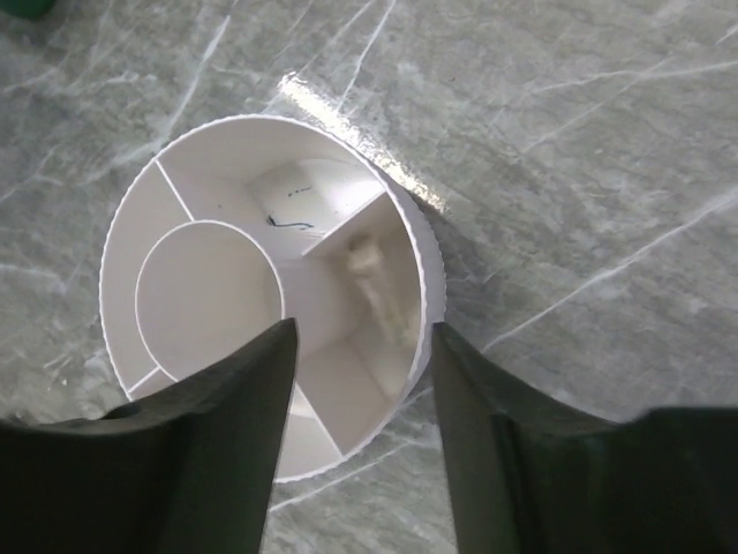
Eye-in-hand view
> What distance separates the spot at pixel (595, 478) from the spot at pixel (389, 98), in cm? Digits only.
25.0
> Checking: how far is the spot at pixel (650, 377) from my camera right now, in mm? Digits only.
229
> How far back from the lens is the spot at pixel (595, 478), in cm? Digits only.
4.4
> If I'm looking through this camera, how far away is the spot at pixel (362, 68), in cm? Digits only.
26.5
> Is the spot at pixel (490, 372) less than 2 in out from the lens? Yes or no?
No
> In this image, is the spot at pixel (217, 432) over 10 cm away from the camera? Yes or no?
No
